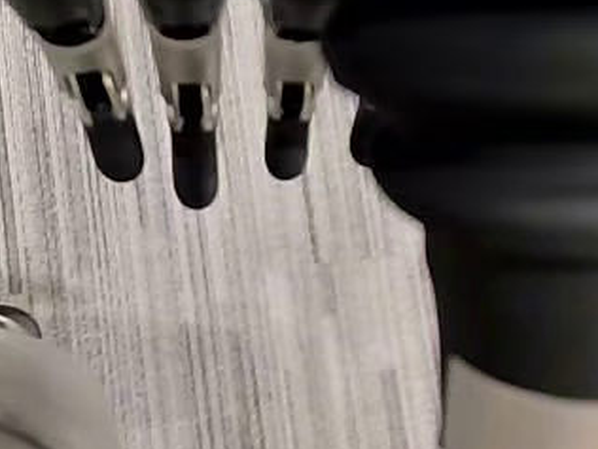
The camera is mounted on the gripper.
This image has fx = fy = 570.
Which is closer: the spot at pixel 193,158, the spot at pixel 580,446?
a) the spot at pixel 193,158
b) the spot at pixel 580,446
b
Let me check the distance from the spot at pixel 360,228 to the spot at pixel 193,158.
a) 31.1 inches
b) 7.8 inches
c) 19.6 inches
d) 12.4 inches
c
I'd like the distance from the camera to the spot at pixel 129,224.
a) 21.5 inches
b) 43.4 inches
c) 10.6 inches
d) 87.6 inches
a
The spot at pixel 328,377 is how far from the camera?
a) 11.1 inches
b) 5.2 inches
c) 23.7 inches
c
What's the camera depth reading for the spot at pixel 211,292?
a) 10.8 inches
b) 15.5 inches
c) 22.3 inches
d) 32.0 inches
c
